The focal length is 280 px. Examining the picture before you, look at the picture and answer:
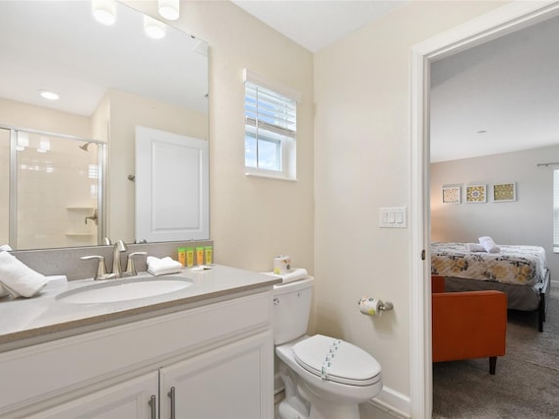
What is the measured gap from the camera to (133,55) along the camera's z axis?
1.37 m

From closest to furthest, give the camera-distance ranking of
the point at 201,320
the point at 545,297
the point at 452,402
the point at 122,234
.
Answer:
the point at 201,320
the point at 122,234
the point at 452,402
the point at 545,297

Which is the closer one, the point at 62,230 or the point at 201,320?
the point at 201,320

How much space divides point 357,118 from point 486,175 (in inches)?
201

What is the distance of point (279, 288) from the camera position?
1.58 metres

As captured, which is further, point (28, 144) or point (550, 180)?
point (550, 180)

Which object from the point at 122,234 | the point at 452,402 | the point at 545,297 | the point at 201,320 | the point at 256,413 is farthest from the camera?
the point at 545,297

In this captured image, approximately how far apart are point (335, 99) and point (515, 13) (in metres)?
1.02

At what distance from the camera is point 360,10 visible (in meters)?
1.72

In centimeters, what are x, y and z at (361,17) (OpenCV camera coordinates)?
(52, -123, 177)

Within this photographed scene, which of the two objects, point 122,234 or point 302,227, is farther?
point 302,227

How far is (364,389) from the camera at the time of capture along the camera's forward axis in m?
1.22

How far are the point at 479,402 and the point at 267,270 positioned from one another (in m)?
1.56

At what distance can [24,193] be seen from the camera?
1077 mm

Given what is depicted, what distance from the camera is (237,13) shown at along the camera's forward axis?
68.1 inches

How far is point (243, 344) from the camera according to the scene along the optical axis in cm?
105

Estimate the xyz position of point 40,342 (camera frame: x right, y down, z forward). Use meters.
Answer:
(-0.56, 0.31, 0.66)

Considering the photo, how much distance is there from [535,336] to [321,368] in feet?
8.97

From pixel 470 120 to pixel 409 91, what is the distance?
2.71m

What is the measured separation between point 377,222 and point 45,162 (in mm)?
1709

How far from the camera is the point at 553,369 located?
2.12 m

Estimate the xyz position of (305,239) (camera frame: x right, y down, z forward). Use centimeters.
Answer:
(20, 23, 210)

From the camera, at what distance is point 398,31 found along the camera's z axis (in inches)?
66.4
